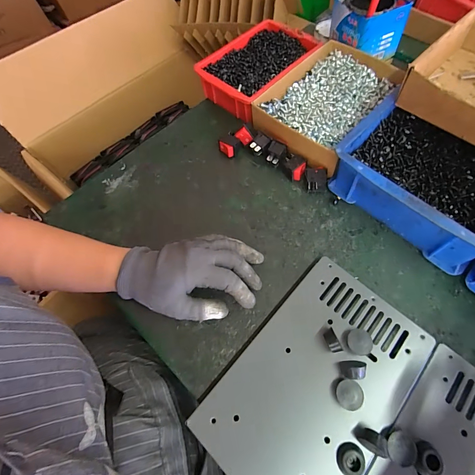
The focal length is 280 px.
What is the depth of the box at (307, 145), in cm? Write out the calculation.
Endpoints: (362, 52), (289, 151)
Real span ≈ 19.9 cm
Span in the image = √((362 - 289)² + (151 - 52)²) = 123 px
Depth = focal length · real span / span in the image = 280 · 19.9 / 123 = 45.3 cm
